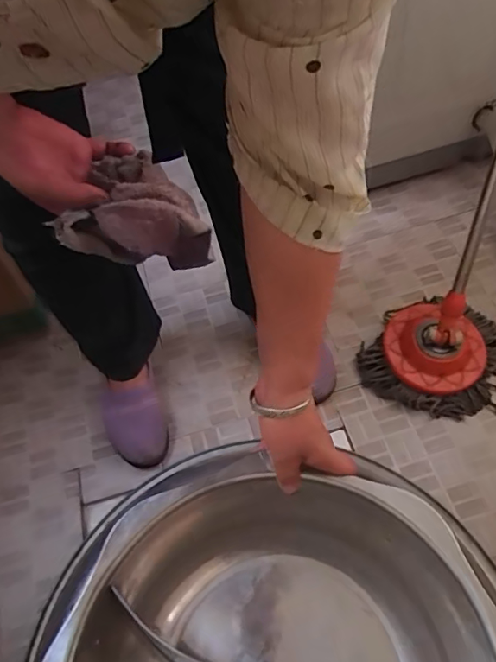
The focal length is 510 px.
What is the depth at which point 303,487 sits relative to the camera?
0.521m

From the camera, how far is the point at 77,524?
0.768 meters

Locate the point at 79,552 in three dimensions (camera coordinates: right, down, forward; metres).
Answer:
(-0.247, 0.324, 0.746)

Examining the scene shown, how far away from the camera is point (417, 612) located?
470 mm

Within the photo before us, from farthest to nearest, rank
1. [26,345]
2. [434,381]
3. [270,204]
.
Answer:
[26,345] → [434,381] → [270,204]

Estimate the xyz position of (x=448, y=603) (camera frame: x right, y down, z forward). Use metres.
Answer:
(0.180, 0.245, 0.458)

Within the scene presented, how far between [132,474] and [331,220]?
0.590 meters

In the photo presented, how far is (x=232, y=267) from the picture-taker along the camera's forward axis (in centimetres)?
91.0

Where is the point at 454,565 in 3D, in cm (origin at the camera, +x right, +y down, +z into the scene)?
(18.4, 20.9, 45.6)

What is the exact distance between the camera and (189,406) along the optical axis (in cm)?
87.9

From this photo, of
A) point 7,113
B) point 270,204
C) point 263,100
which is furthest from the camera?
point 7,113

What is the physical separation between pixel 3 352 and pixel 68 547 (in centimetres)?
40.7

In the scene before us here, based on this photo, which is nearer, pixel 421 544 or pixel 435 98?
pixel 421 544

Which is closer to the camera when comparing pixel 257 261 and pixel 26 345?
pixel 257 261

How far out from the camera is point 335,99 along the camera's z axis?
0.287 m

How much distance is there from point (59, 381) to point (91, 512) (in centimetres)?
26.2

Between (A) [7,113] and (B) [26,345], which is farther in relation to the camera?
(B) [26,345]

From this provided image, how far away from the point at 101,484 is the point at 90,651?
36.9 centimetres

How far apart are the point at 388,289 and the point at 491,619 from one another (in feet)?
2.074

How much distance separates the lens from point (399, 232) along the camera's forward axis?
1.057 metres

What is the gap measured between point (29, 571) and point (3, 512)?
4.53 inches

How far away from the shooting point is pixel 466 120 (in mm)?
1034

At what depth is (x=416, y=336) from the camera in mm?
835
